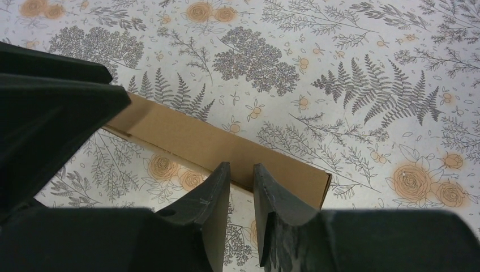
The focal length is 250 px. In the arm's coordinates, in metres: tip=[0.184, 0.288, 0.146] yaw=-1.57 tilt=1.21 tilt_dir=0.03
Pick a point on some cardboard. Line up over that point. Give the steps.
Cardboard: pixel (149, 124)
Spot straight below the gripper: (242, 170)
Offset right in the picture ≈ -0.065 m
Offset up in the picture ≈ 0.034 m
Picture right, in the arm's axes = (cos(yaw), sin(yaw)) = (cos(-1.57), sin(-1.57)) = (0.001, -1.000)
Picture up, in the arm's axes = (-sin(yaw), cos(yaw)) = (1.000, 0.001)
Move = offset right × picture right + offset up × picture up = -0.065 × (0.001, -1.000) + 0.034 × (1.000, 0.001) = (0.034, 0.065) m
Target = tip + move = (0.184, 0.288) + (0.034, 0.065) = (0.218, 0.353) m
Distance to move = √(0.034² + 0.065²) = 0.073 m
Lined up before moving (within 0.02 m)? 0.073 ≥ 0.02, so no
